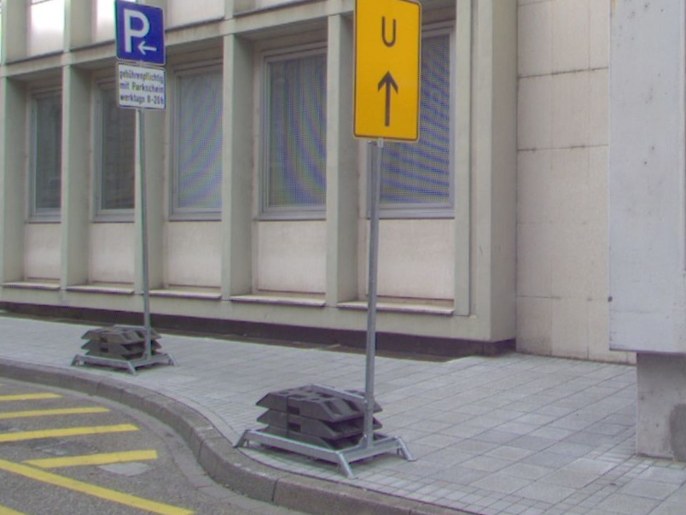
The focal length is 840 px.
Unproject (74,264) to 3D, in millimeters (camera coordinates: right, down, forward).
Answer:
(-4244, 80, 14545)

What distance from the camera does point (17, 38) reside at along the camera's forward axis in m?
15.8

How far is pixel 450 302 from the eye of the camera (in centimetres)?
978

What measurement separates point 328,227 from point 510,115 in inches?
112

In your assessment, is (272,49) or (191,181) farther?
(191,181)

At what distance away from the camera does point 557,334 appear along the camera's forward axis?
9.01 meters

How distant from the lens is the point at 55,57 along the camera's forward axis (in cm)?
1475

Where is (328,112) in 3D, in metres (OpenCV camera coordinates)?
(-0.15, -1.79, 10.84)

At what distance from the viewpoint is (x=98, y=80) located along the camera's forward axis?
14.5 meters

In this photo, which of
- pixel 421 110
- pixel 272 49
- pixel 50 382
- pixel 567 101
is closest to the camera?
pixel 421 110

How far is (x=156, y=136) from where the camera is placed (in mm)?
13126

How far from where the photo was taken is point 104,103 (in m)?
14.5

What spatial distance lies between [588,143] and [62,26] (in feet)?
33.3

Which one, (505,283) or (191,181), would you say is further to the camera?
(191,181)

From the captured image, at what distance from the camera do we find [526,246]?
365 inches

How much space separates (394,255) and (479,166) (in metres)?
1.79

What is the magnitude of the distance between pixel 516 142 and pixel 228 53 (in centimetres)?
458

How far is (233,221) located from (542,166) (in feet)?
15.0

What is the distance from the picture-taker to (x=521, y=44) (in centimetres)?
925

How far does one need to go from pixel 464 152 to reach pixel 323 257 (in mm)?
2740

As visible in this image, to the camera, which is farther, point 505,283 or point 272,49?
point 272,49

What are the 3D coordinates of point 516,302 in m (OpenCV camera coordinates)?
(1.96, 0.49, 9.30)

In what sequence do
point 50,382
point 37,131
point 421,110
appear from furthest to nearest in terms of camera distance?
point 37,131, point 50,382, point 421,110
